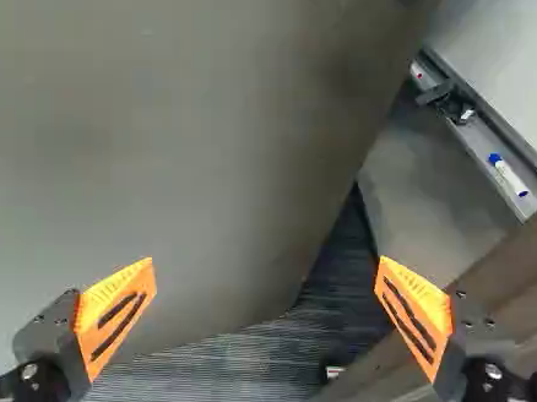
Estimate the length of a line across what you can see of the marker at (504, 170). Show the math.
Real size ≈ 11.5 cm
Edges: (490, 154), (525, 195)
Apparent size = sqrt((525 - 490)^2 + (195 - 154)^2) = 54 px
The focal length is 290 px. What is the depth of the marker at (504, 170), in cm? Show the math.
Depth = focal length * real size / apparent size = 290 * 11.5 / 54 = 61.8 cm
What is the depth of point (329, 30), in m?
0.348
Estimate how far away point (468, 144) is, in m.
0.696
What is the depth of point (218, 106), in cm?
37.4
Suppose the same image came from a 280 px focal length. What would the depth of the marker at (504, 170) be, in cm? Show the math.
Depth = focal length * real size / apparent size = 280 * 11.5 / 54 = 59.6 cm
